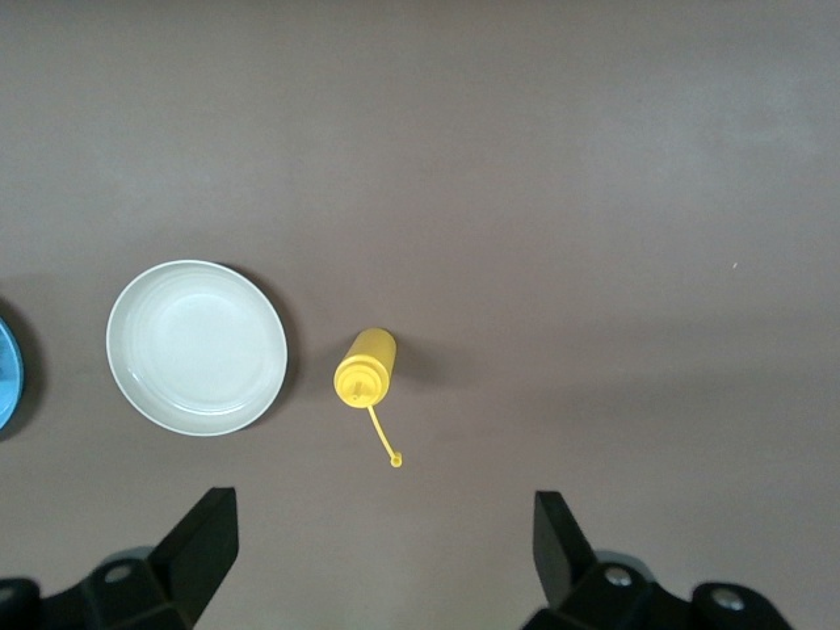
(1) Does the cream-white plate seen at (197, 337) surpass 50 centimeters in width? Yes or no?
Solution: no
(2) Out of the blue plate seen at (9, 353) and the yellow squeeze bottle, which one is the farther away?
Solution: the blue plate
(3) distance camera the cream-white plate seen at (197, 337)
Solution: around 57.1 centimeters
